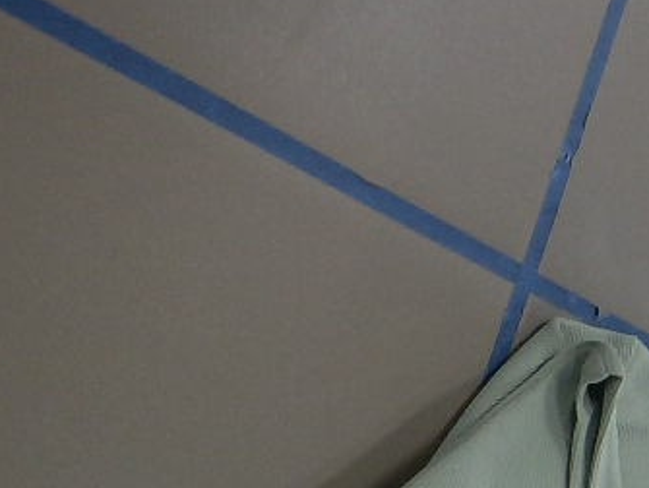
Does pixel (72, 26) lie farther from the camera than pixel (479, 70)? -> no
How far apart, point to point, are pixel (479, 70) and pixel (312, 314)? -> 12.9 cm
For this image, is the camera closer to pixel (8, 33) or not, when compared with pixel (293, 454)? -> yes
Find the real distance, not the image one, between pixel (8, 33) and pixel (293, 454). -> 18.1 cm
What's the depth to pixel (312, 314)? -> 34.4 cm
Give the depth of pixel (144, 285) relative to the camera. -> 31.0 cm
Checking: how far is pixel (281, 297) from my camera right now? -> 33.6 cm
